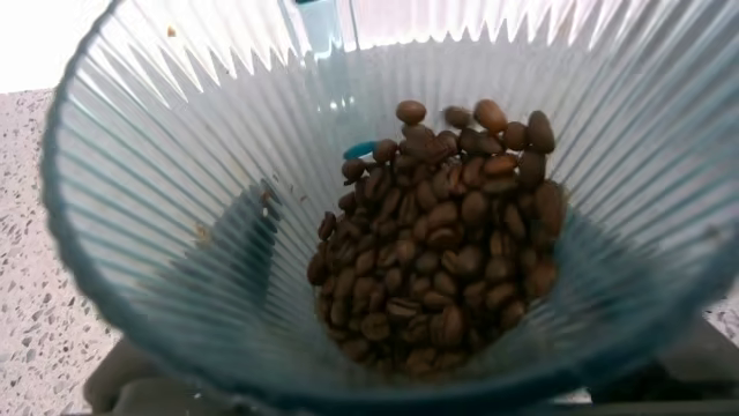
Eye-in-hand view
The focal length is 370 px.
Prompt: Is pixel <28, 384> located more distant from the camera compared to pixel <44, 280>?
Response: no

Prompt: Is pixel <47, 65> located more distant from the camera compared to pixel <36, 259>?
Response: yes

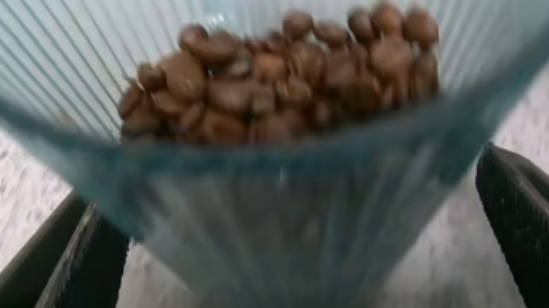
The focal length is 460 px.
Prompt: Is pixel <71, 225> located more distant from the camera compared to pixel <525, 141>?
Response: no

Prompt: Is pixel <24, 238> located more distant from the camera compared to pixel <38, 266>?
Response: yes

